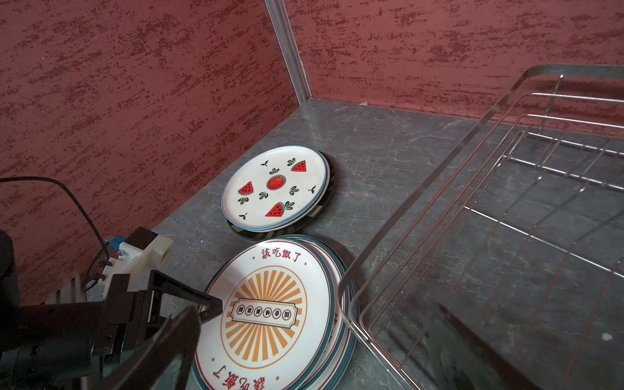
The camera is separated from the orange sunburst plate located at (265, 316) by 29.4 cm.
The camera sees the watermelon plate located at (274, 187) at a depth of 44.4 cm.
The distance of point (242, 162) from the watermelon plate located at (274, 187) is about 20.5 cm.
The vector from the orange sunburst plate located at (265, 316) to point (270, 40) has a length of 65.2 cm.
